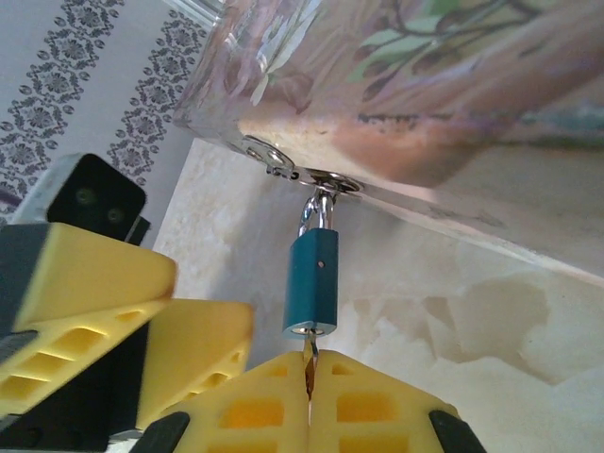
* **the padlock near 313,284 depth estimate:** 9.2 centimetres
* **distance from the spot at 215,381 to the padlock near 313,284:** 8.2 centimetres
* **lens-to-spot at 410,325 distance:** 13.3 centimetres
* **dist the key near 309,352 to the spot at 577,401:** 6.5 centimetres
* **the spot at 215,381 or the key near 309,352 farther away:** The spot at 215,381
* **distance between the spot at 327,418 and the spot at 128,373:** 13.0 centimetres
